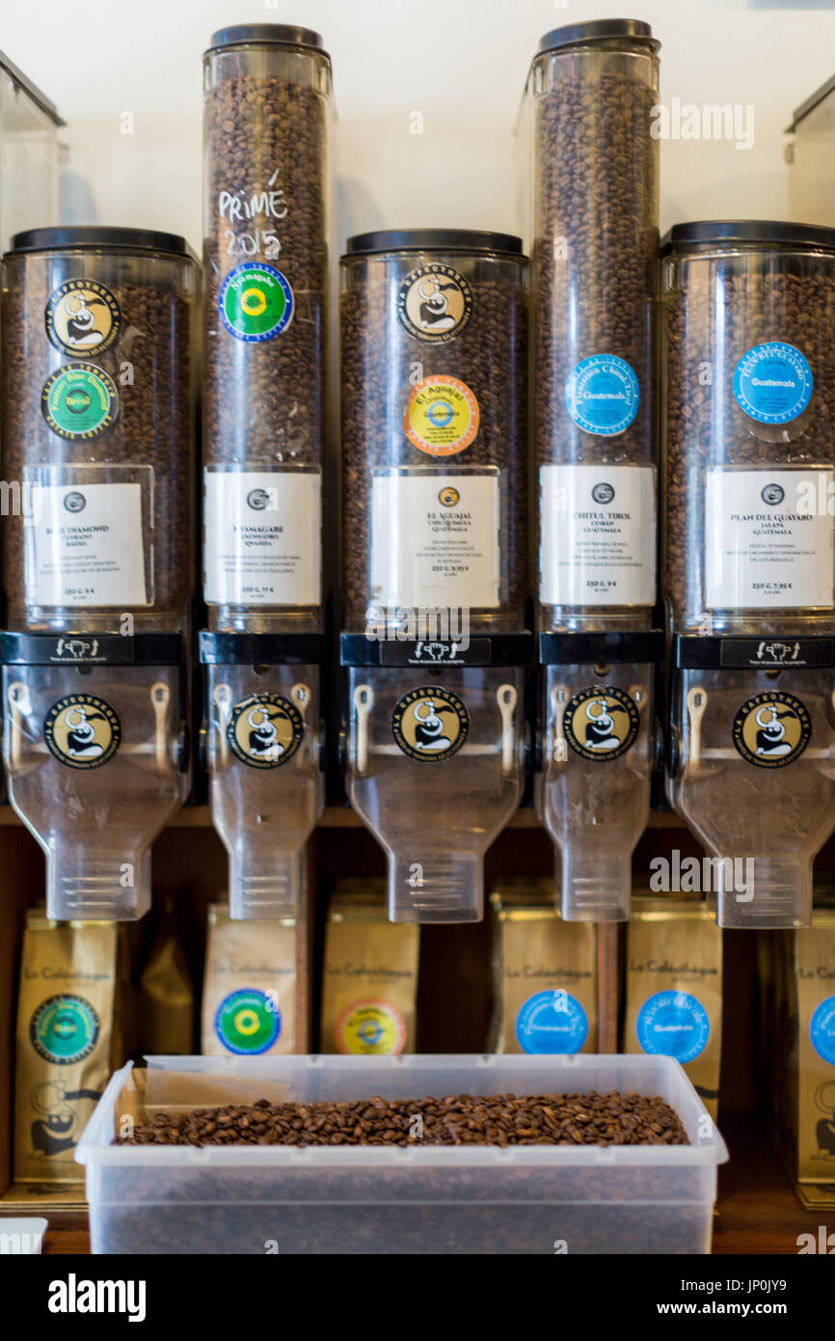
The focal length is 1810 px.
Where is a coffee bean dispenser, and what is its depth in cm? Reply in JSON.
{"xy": [597, 448], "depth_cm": 135.5}
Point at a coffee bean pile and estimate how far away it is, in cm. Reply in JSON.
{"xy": [433, 1124], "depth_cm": 135.7}
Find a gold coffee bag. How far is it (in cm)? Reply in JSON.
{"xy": [61, 1041], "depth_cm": 147.1}
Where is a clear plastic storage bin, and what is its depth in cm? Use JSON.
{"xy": [405, 1179], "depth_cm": 129.2}
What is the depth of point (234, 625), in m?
1.377
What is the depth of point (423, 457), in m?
1.355
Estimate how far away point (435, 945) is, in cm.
157.9
